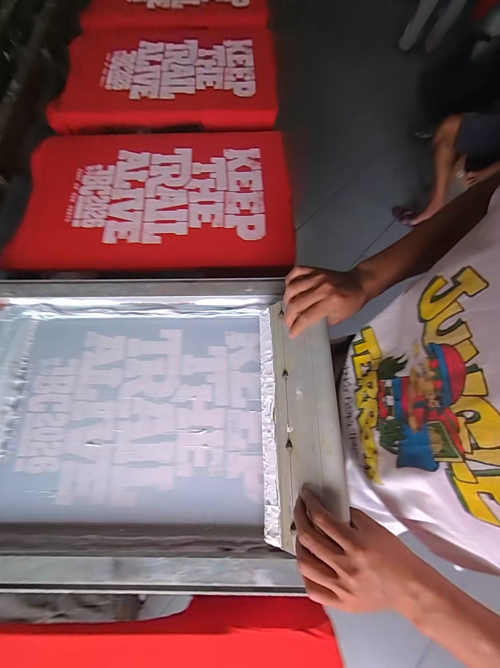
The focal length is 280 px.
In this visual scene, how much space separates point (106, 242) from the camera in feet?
1.863

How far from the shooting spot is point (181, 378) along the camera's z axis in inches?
18.78

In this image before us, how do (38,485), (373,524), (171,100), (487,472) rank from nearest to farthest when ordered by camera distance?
1. (487,472)
2. (373,524)
3. (38,485)
4. (171,100)

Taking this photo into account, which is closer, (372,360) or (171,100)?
(372,360)

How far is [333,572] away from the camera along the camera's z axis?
0.947 ft

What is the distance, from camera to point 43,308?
0.497m

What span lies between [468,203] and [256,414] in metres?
0.423

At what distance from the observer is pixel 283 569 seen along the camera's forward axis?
1.236ft

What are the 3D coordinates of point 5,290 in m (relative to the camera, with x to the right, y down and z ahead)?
(-0.467, -0.082, 0.481)

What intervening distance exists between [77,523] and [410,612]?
432mm

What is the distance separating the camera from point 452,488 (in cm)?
22.3

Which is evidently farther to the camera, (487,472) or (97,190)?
(97,190)

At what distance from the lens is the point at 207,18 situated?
88.3 cm

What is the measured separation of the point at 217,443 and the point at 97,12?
1276 millimetres

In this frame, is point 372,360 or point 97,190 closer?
point 372,360

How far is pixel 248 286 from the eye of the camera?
1.695 ft

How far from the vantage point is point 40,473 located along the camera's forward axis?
41.0 cm

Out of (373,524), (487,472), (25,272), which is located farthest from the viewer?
(25,272)

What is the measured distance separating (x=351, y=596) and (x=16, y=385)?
1.836 ft

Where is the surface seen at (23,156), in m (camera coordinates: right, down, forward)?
(-0.600, -0.469, 0.669)

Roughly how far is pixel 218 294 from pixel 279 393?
0.212 metres

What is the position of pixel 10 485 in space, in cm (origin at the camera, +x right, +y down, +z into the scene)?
(-37.6, 23.8, 39.9)

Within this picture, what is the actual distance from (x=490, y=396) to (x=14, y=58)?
1369 millimetres
